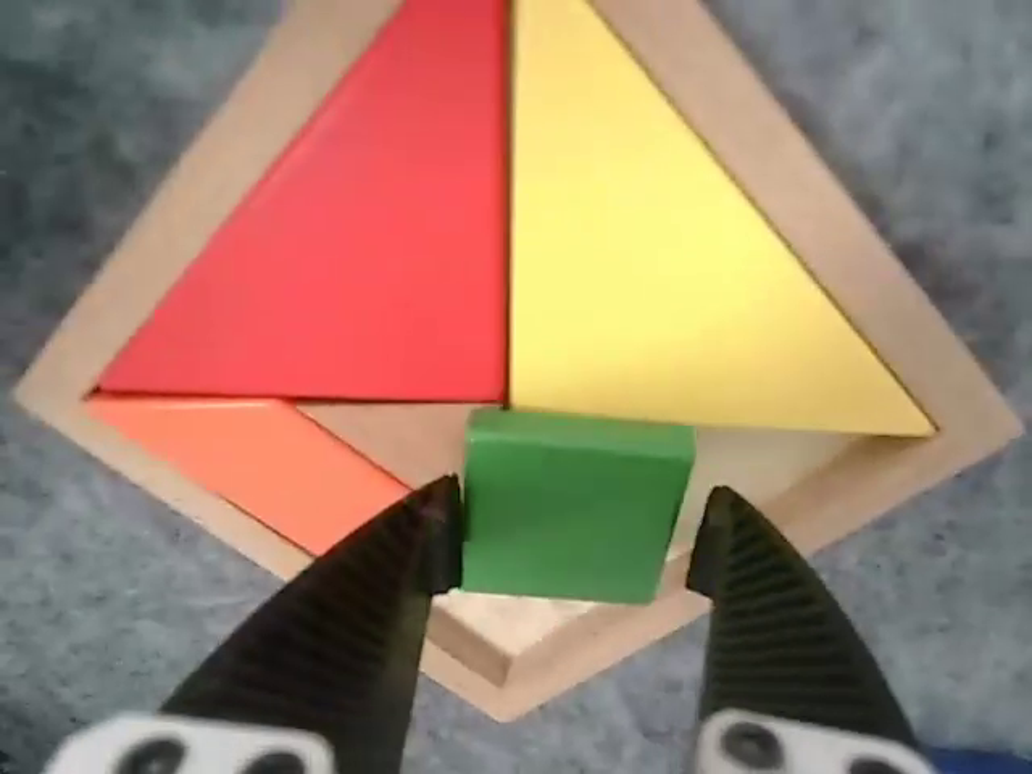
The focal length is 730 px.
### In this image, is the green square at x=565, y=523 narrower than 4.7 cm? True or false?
true

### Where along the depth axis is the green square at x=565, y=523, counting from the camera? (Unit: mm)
Looks like 126 mm.

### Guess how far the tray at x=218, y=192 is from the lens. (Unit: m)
Approximately 0.109 m.

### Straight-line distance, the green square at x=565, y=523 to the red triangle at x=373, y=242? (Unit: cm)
Roughly 5.7 cm.

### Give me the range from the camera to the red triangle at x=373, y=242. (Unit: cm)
11.0 cm from the camera.

